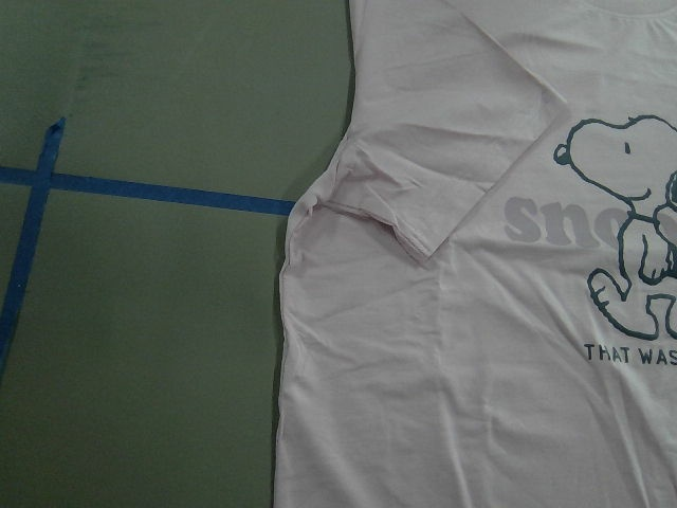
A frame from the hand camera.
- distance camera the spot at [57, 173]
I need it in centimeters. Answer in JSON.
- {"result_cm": 29.9}
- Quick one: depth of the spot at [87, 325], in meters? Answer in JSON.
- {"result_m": 0.282}
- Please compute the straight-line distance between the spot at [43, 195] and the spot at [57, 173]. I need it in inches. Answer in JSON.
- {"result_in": 0.6}
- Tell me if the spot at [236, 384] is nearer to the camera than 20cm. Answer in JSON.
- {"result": false}
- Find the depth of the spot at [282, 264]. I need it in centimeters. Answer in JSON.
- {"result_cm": 30.7}
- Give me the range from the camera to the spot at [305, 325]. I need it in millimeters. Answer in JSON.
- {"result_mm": 299}
